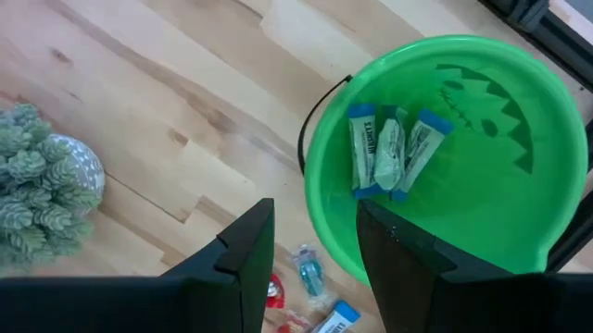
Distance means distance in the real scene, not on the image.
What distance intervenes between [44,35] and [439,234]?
1.377ft

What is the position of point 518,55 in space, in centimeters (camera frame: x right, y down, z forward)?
(12.4, -6.1, 16.5)

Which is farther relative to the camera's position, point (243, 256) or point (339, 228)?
point (339, 228)

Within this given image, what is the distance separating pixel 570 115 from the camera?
172 millimetres

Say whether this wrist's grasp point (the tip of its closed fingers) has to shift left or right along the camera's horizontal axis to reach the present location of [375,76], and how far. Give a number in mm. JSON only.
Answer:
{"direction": "right", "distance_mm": 34}

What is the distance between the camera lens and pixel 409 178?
291 mm

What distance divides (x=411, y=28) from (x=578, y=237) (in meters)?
0.27

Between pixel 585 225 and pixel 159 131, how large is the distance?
44.9 cm

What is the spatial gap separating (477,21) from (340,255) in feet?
0.84

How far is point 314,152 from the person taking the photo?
181 millimetres

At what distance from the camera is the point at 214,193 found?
0.33m

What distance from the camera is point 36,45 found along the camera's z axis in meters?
0.30

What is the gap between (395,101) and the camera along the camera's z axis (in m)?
0.29

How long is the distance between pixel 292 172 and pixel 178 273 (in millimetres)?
263

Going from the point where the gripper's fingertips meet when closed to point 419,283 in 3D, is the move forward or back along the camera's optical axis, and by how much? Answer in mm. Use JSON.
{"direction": "back", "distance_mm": 45}

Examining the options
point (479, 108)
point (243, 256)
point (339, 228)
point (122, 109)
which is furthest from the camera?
point (122, 109)

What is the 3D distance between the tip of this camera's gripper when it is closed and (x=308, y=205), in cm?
8.0

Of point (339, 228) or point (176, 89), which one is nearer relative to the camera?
point (339, 228)

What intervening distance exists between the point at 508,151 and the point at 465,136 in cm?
4.7

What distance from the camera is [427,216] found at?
27.7 cm

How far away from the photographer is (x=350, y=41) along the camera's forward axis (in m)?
0.29

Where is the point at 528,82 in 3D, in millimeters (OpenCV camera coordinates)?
(137, -48, 175)

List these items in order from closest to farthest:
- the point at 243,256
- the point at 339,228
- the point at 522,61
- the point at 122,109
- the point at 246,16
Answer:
the point at 243,256 → the point at 522,61 → the point at 339,228 → the point at 246,16 → the point at 122,109

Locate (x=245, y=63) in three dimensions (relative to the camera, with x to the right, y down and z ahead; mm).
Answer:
(-50, -101, 299)

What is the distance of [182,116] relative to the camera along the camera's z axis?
1.027ft

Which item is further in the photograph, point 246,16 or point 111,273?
point 111,273

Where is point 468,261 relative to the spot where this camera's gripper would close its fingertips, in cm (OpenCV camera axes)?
(2.6, 0.2, -4.6)
